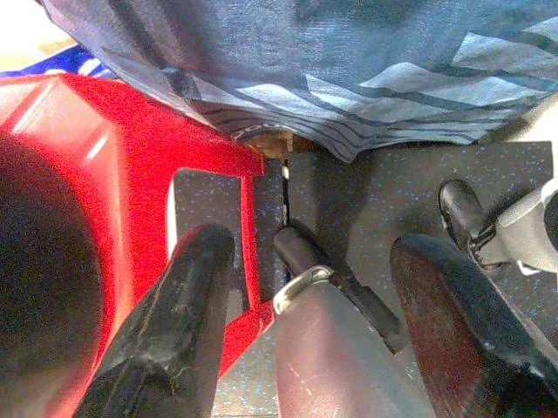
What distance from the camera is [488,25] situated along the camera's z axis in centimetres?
23.2

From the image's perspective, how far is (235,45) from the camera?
253 mm

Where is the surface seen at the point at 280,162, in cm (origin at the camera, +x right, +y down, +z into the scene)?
(-0.1, -8.3, 61.6)

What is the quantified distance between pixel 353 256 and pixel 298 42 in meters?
0.473

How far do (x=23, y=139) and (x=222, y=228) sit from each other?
0.707ft

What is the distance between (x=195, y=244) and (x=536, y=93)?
0.405 metres

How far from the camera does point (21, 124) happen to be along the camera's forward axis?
23.8 cm

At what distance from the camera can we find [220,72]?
0.296 metres

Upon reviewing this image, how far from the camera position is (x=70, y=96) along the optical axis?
0.234 m

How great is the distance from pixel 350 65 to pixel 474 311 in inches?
9.34

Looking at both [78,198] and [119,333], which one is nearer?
[119,333]

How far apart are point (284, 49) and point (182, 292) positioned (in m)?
0.226

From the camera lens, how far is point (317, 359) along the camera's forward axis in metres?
0.193

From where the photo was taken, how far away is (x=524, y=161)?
2.067 ft

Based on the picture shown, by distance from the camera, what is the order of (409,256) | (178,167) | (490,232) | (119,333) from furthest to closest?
(490,232) → (178,167) → (409,256) → (119,333)

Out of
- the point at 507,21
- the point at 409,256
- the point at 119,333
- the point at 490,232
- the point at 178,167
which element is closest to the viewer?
the point at 119,333

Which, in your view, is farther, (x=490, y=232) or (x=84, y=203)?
(x=490, y=232)

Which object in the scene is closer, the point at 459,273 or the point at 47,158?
the point at 459,273

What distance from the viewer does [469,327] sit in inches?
2.44

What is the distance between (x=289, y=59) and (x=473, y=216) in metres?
0.472

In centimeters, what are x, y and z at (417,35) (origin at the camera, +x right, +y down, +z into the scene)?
(9.1, -11.7, 23.5)

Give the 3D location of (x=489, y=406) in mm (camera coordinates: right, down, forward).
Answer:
(36, 33, 60)

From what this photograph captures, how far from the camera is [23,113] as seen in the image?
0.239 m
